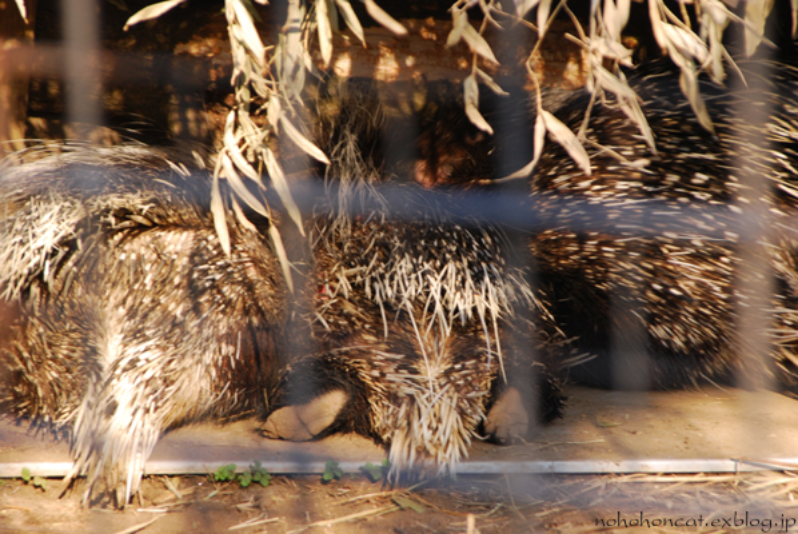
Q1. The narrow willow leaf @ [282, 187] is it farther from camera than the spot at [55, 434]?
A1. No.

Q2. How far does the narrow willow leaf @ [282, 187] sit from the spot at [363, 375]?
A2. ~24.0 centimetres.

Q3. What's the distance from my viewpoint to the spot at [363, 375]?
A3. ~75.7 centimetres.

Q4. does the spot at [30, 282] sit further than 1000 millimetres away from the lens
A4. No.

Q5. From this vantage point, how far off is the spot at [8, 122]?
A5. ~85.1 centimetres.

